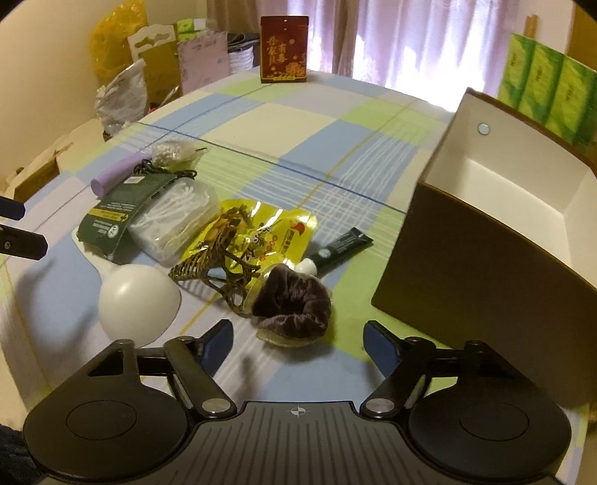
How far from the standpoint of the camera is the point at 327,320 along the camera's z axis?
171 mm

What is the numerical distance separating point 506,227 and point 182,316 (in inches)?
8.62

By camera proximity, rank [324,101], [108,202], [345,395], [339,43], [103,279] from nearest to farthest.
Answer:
[345,395], [103,279], [108,202], [324,101], [339,43]

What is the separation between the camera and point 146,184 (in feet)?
0.850

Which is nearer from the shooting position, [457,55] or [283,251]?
[283,251]

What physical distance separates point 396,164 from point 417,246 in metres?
0.242

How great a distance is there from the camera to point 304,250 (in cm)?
22.7

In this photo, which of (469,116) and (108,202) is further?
(469,116)

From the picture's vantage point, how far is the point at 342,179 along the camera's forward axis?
31.8cm

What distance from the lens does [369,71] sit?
3.996ft

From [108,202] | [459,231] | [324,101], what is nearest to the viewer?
[459,231]

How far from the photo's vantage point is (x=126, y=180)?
282mm

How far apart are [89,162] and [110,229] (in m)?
0.261

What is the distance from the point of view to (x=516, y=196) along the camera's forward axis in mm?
322

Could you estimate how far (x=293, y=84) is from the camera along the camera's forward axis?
547mm

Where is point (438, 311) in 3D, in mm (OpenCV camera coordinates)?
(95, 36, 170)

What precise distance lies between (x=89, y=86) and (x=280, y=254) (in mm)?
1764

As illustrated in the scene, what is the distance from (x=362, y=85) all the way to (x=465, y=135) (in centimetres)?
32.8

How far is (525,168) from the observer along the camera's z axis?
12.35 inches

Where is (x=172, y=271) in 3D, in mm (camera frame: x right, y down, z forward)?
(-104, 10, 216)

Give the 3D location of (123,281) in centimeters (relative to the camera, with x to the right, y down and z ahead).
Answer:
(-13.7, 1.8, 19.0)

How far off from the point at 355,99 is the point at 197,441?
592 mm

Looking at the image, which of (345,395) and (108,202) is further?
(108,202)
